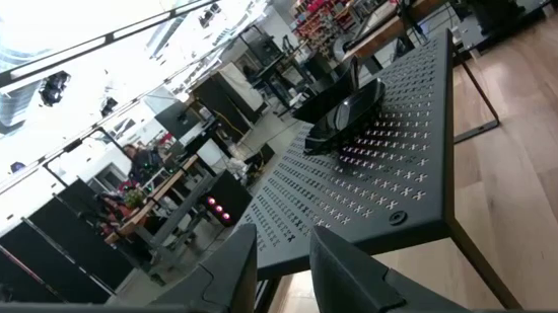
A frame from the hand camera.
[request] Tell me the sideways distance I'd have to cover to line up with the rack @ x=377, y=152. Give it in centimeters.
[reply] 8.2 cm to the right
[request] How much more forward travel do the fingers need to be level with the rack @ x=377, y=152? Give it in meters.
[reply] ~0.152 m
